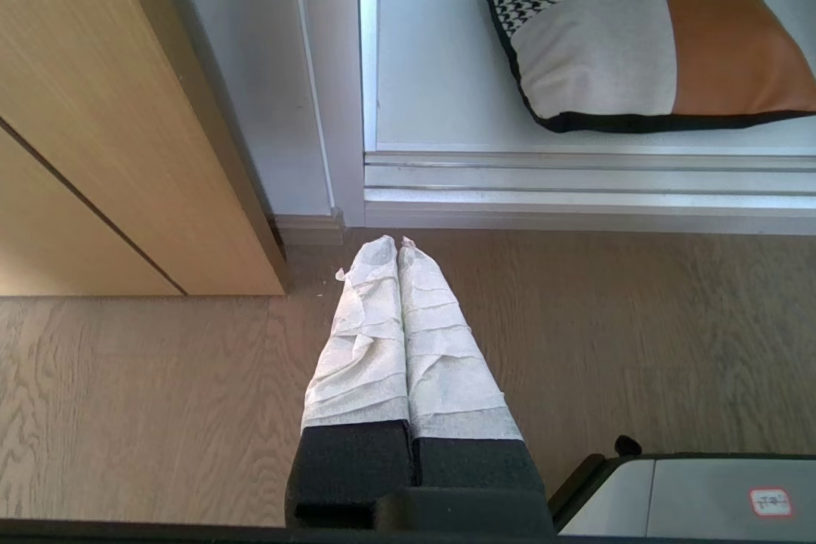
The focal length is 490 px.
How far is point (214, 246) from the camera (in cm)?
58.5
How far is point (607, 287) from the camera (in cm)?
76.1
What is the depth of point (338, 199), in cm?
72.7
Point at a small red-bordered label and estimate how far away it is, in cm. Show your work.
Position in the image: (771, 502)
Opposite edges: (750, 502), (790, 502)
Size in the image = 790 - 750 = 40 px
Physical size: about 3.3 cm
Distance = focal length * physical size / size in the image = 490 * 3.3 / 40 = 40.4 cm
